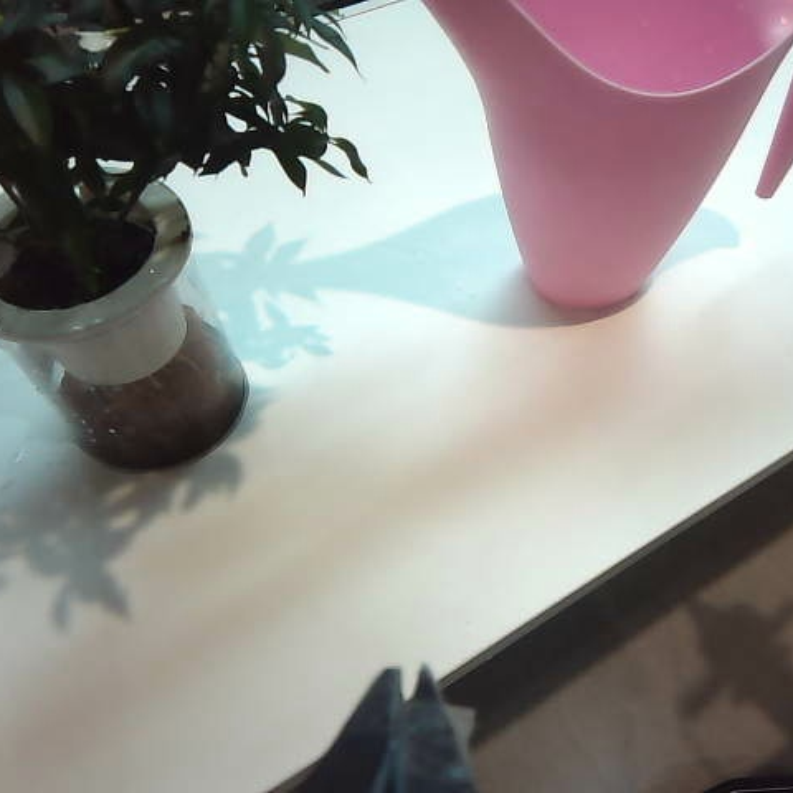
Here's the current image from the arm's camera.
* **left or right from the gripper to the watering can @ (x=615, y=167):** right
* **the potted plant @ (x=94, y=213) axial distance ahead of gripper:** 28.8 centimetres
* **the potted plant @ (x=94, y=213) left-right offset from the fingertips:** 17.6 centimetres to the left
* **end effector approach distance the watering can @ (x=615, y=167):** 32.2 centimetres
